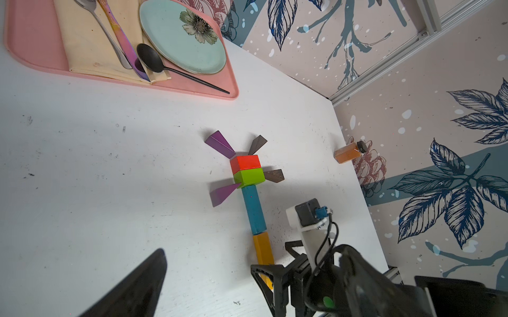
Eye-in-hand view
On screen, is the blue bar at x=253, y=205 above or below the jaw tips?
above
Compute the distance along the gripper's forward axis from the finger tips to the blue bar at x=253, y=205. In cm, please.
22 cm
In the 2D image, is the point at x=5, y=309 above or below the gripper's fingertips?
below
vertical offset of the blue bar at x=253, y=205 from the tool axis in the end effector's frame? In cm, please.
17 cm down
